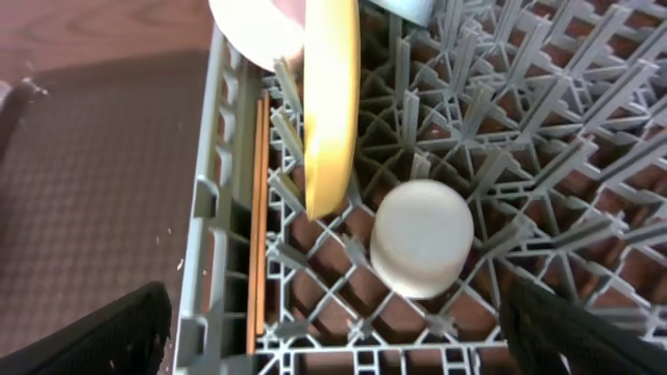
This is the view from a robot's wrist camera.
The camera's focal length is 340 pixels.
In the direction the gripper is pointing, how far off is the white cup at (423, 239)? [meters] approx. 0.097 m
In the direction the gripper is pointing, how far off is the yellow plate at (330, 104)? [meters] approx. 0.107 m
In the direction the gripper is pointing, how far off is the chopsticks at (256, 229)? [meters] approx. 0.191 m
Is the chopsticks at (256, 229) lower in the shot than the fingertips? no
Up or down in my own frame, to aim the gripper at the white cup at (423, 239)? down
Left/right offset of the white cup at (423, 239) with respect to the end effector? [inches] right 2.1 in
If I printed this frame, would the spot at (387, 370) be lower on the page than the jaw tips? yes
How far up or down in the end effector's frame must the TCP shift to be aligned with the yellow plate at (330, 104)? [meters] up 0.036 m
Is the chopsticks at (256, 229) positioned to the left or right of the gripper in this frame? left
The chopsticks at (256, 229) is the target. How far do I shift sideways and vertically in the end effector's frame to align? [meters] left 0.068 m; down 0.092 m
